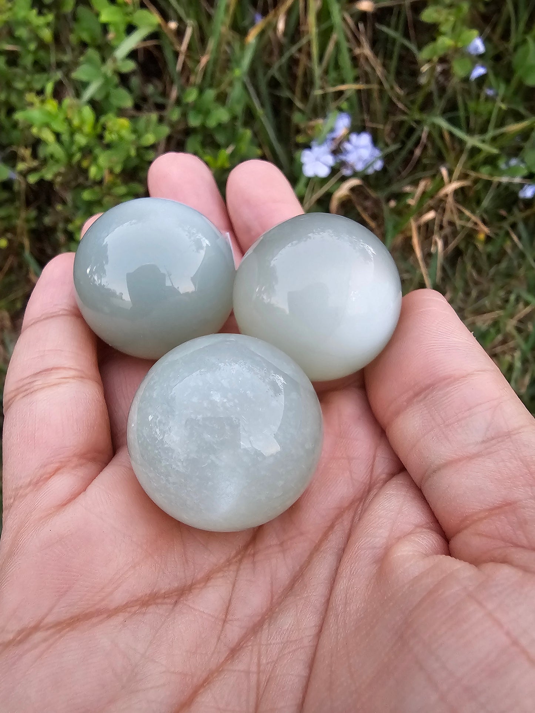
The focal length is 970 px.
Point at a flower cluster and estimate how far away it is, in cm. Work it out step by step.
Pixel: (342, 152)
Edge pixels: (301, 157), (379, 149)
Span in the image = √((379 - 301)² + (157 - 149)²) = 78 px
Physical span ≈ 3.8 cm
Depth = focal length · physical span / span in the image = 970 · 3.8 / 78 = 47.3 cm
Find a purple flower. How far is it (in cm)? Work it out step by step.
Pixel: (361, 155)
Edge pixels: (349, 136), (374, 172)
Span in the image = √((374 - 349)² + (172 - 136)²) = 44 px
Physical span ≈ 2.1 cm
Depth = focal length · physical span / span in the image = 970 · 2.1 / 44 = 46.3 cm
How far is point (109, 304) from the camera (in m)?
0.372
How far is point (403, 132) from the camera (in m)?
0.477
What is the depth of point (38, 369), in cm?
37.8
